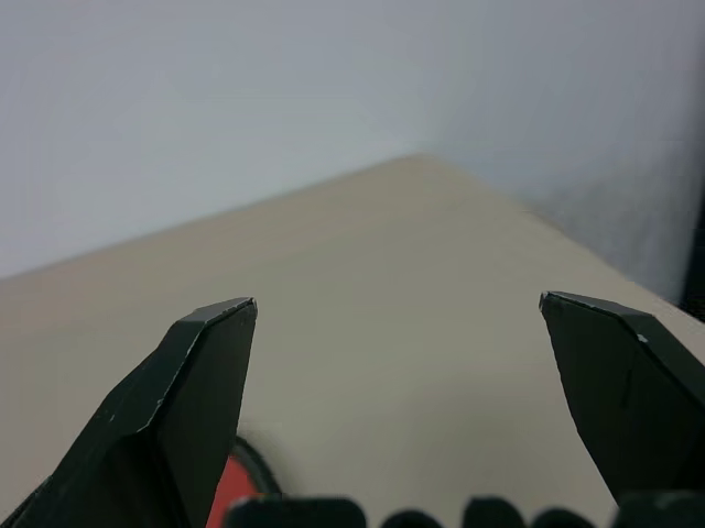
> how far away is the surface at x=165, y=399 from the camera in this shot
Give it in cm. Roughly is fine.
6
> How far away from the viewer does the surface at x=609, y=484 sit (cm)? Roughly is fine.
8
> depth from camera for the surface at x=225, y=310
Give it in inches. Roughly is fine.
3
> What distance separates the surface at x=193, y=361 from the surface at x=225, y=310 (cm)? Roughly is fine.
2
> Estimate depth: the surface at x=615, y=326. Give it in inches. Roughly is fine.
3
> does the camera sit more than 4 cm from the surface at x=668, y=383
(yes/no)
Yes.
